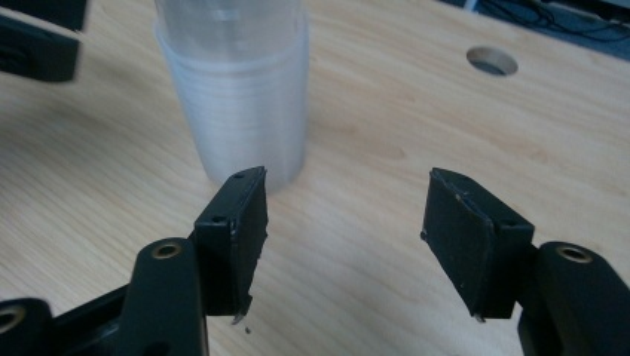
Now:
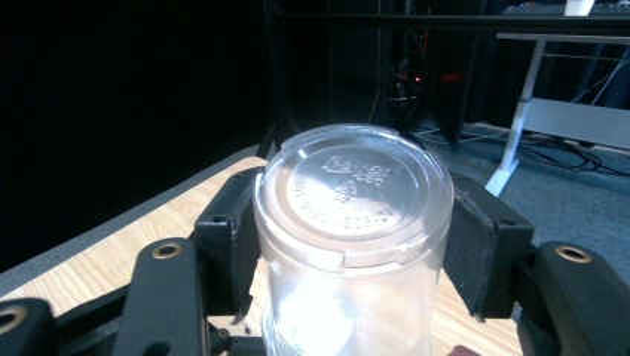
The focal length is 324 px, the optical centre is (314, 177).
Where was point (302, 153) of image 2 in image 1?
out of view
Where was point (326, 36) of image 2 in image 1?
out of view
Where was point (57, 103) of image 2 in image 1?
out of view
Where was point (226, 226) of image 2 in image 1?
on the gripper
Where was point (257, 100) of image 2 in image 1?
out of view
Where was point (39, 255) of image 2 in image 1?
out of view
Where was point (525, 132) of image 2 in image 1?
out of view
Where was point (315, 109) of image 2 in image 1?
out of view
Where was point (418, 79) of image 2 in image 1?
out of view
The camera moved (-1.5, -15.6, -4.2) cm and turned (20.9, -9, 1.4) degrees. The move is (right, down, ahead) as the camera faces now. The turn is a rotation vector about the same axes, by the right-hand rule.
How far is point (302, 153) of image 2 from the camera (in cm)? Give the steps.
Same point in image 1: out of view, so can't triangulate
Depth ~ 9.4 cm
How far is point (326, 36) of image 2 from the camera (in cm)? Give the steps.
Same point in image 1: out of view, so can't triangulate
Depth ~ 143.2 cm
